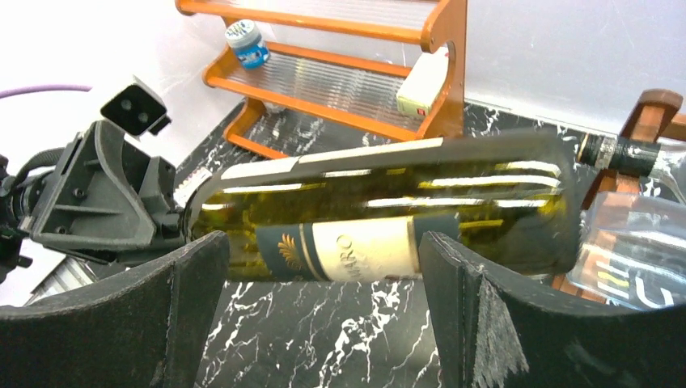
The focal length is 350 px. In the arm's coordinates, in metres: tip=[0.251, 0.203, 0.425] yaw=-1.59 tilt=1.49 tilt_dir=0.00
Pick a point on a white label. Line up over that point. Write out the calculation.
White label: pixel (365, 246)
Spot straight below the gripper: (338, 258)
Gap right in the picture: about 0.014 m
Gap up in the picture: about 0.001 m
Picture right, in the arm's axes = (cos(yaw), sin(yaw)) = (cos(-1.59), sin(-1.59)) = (-0.019, -1.000)
Picture up, in the arm's axes = (-sin(yaw), cos(yaw)) = (1.000, -0.019)
Move = gap right * picture right + gap up * picture up = 0.014 * (-0.019, -1.000) + 0.001 * (1.000, -0.019) = (0.001, -0.014) m
Target = tip + move = (0.251, 0.203) + (0.001, -0.014) = (0.252, 0.189) m
Length of the move = sqrt(0.001^2 + (-0.014)^2) = 0.014 m
Lined up to begin with (within 0.02 m)? 0.014 < 0.02, so yes
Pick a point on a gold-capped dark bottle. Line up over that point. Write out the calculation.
Gold-capped dark bottle: pixel (324, 216)
Spot straight below the gripper: (338, 258)
Gap right in the picture: about -0.002 m
Gap up in the picture: about 0.017 m
Picture right, in the arm's axes = (cos(yaw), sin(yaw)) = (cos(-1.59), sin(-1.59)) = (-0.019, -1.000)
Picture up, in the arm's axes = (-sin(yaw), cos(yaw)) = (1.000, -0.019)
Move = gap right * picture right + gap up * picture up = -0.002 * (-0.019, -1.000) + 0.017 * (1.000, -0.019) = (0.017, 0.002) m
Target = tip + move = (0.251, 0.203) + (0.017, 0.002) = (0.268, 0.205) m
Length of the move = sqrt(0.017^2 + 0.002^2) = 0.017 m
Lined up to begin with (within 0.02 m)? 0.017 < 0.02, so yes
